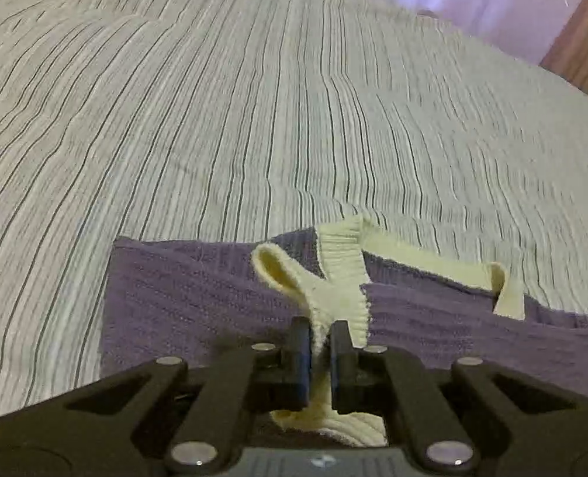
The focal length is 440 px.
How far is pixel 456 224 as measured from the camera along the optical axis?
378 millimetres

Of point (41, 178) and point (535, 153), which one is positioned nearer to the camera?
point (41, 178)

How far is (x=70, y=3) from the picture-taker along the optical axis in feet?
1.394

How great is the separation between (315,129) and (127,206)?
0.202 metres

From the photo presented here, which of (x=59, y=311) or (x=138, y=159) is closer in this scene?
(x=59, y=311)

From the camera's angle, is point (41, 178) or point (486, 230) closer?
point (41, 178)

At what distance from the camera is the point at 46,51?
0.352 metres

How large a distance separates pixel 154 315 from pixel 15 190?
138 mm

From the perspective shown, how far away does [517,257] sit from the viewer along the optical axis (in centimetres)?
37.7

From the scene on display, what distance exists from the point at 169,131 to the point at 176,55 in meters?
0.131

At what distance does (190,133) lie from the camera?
1.122 feet

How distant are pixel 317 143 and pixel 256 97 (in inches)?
3.14

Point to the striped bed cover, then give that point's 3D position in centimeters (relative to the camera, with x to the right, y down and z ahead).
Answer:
[156,94], at (-12.4, -12.7, 36.1)

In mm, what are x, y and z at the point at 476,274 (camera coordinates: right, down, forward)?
(150, 31, 336)

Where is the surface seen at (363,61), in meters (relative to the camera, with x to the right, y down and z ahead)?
(0.093, -0.241, 0.554)

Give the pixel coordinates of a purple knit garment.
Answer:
[190, 299]

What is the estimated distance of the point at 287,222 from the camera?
30.9 cm

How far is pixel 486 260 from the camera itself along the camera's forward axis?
356mm

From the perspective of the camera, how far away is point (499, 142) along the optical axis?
53.5cm
